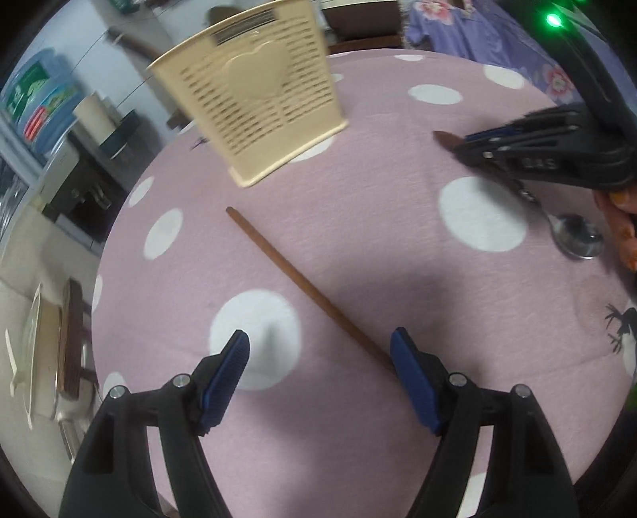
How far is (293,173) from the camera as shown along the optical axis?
21.3cm

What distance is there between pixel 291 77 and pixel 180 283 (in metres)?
0.204

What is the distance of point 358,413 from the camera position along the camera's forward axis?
0.369 ft

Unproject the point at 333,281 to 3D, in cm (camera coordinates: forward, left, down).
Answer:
(15.2, -0.9, 0.9)

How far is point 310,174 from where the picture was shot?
0.676ft

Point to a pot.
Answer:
[46, 352]

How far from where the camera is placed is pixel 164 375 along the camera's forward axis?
0.515 ft

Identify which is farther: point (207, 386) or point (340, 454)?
point (340, 454)

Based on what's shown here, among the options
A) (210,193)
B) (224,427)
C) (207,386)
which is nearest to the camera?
(207,386)

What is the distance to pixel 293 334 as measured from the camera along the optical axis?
0.144 meters

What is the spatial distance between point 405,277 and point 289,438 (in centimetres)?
11.8

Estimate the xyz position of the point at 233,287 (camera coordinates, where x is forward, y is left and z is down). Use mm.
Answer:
(174, 64, 15)

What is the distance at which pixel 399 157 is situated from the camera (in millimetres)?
186

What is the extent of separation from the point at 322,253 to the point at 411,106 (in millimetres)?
211

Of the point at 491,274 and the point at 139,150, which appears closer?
the point at 491,274

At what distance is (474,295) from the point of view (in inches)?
4.77

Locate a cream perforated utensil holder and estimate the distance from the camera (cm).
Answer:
(259, 100), 16.1 cm

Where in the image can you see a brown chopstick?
(303, 287)

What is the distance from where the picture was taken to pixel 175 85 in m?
0.114

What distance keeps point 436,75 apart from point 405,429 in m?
0.425
